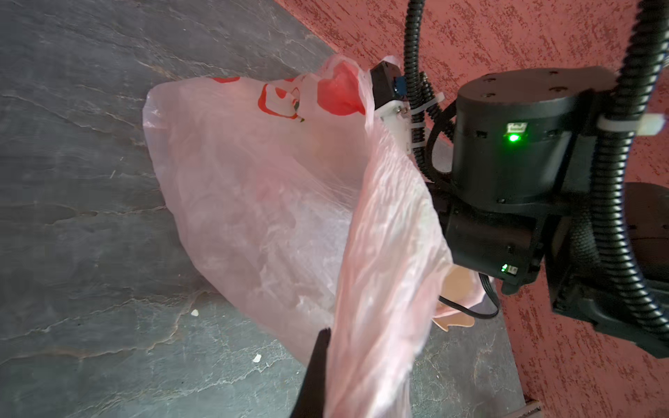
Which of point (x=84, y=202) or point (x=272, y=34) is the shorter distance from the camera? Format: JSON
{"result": "point (x=84, y=202)"}
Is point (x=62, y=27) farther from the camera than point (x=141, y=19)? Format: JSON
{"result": false}
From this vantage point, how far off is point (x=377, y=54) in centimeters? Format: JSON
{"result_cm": 60.2}
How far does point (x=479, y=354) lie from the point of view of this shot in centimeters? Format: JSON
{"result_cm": 52.4}
